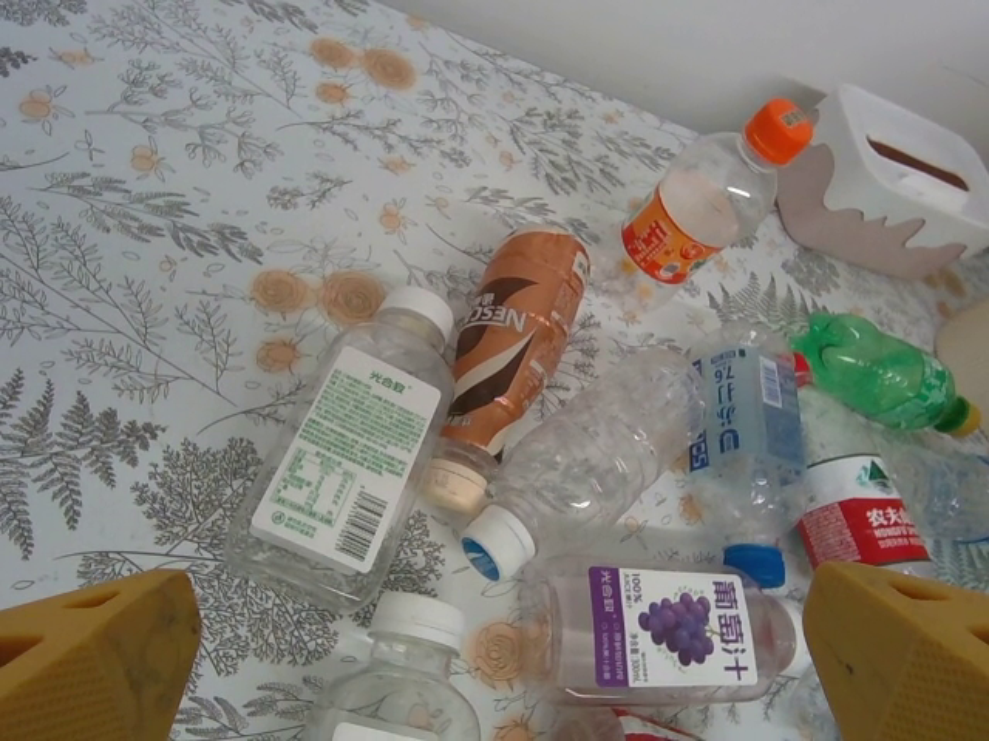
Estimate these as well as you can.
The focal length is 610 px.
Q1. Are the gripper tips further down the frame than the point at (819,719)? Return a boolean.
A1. False.

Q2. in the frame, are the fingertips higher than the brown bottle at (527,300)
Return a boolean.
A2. False.

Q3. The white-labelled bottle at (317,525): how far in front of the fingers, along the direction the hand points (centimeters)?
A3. Something like 12.7 cm.

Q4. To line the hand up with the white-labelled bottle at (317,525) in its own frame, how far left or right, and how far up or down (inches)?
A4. Go 2.9 in left and 3.6 in down.

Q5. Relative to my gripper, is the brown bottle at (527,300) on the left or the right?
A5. Right, no doubt.

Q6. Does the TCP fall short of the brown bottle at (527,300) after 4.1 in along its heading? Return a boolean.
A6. true

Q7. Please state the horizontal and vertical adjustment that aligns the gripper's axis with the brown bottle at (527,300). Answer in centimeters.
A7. Shift 1.6 cm right and 3.3 cm down.

